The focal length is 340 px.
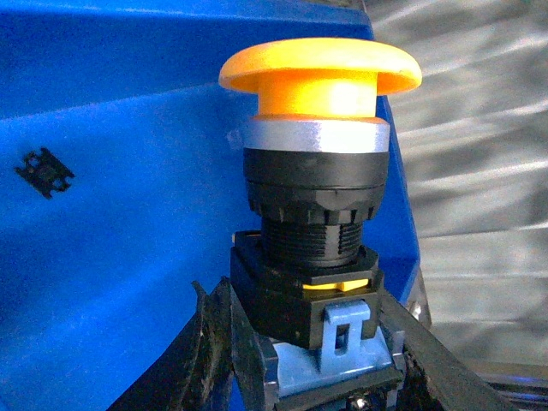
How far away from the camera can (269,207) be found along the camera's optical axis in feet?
0.227

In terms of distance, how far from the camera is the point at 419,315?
886 mm

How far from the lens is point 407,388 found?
74 millimetres

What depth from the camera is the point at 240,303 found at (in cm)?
7.9

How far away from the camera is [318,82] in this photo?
0.064m

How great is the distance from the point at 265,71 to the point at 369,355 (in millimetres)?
61

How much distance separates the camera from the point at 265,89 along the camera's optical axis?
0.069 metres

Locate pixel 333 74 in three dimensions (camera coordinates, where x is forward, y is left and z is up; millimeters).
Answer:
(63, -11, 25)

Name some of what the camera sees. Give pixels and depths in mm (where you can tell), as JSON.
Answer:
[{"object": "blue wall", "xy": [128, 214]}, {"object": "yellow button", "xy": [317, 170], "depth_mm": 65}]

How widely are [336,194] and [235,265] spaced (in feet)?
0.109

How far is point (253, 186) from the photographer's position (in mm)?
72

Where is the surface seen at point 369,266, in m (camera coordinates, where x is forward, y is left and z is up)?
(0.072, -0.020, -0.012)

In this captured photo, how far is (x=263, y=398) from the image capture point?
6.7 centimetres

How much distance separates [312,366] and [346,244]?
26mm
